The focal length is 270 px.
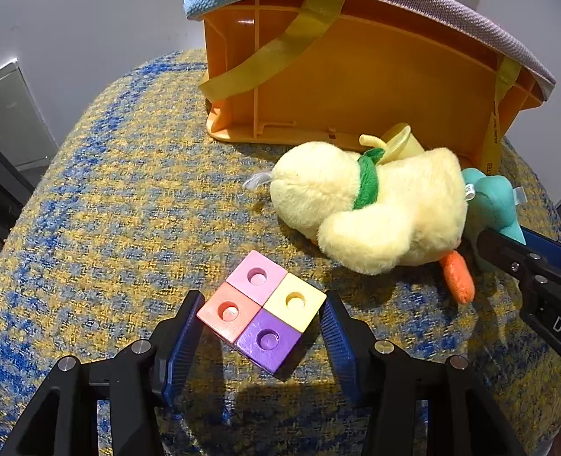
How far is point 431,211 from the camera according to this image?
11.4 centimetres

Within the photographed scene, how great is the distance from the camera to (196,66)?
0.282m

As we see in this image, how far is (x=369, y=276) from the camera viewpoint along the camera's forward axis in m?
0.151

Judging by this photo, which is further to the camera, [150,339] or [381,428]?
[150,339]

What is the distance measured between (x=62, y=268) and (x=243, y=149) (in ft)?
0.510

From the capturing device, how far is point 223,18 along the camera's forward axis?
0.118 meters

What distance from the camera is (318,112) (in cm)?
18.5

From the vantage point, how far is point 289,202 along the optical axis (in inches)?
5.19

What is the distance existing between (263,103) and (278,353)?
161mm

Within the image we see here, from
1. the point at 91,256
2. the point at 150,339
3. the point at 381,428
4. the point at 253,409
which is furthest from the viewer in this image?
the point at 91,256

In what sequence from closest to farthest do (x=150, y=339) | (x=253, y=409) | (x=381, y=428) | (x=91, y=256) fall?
(x=381, y=428)
(x=150, y=339)
(x=253, y=409)
(x=91, y=256)

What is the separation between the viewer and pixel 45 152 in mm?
463

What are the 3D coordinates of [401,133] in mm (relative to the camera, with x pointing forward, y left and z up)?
(161, -83, 64)

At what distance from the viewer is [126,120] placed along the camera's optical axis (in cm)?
21.2

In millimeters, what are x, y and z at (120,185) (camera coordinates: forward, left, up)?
(167, 116, 31)

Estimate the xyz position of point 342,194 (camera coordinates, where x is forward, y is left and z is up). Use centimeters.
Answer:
(12.6, -3.0, 1.6)

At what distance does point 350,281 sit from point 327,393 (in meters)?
0.064

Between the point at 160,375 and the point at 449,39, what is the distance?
22.1cm

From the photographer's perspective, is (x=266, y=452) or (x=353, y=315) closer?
(x=266, y=452)

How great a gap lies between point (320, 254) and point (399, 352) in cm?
8.7

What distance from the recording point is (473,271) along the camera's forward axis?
15.8cm

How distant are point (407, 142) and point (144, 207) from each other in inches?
7.09

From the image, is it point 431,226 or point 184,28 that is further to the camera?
point 184,28
